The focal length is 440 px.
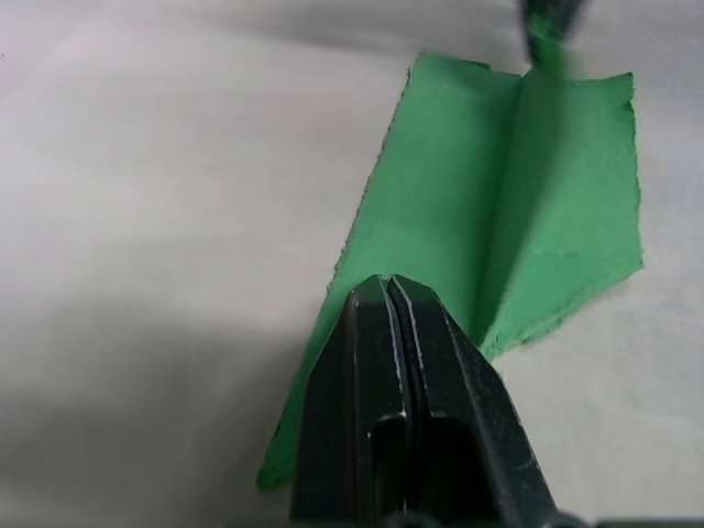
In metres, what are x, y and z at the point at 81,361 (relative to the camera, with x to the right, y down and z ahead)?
(-0.061, 0.022, 0.097)

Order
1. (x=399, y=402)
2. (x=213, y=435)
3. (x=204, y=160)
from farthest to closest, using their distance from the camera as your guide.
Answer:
(x=204, y=160), (x=213, y=435), (x=399, y=402)

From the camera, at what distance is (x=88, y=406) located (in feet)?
0.299

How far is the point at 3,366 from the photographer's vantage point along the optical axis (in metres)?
0.096

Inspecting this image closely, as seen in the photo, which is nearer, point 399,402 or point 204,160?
point 399,402

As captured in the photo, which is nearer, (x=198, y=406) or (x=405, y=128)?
(x=198, y=406)

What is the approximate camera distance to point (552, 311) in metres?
0.096

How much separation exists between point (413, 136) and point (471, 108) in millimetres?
21

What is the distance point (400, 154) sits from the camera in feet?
0.415

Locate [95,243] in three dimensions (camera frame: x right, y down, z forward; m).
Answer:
(-0.068, -0.005, 0.113)

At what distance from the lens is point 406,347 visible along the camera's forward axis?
0.070 metres

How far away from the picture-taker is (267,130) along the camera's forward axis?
0.134 meters

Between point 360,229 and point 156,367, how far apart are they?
59 millimetres

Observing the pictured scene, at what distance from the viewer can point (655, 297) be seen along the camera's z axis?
0.102m

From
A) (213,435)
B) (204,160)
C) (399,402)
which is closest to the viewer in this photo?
(399,402)

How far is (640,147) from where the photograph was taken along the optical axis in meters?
0.126

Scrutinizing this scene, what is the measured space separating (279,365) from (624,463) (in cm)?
7.2

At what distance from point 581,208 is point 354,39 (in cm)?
10.0

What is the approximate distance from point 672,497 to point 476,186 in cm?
8.1

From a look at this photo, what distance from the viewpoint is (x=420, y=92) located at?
141mm

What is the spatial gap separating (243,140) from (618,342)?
0.114 meters

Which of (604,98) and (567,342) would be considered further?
(604,98)

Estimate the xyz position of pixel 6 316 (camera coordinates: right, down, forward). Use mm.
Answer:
(-83, 13, 102)
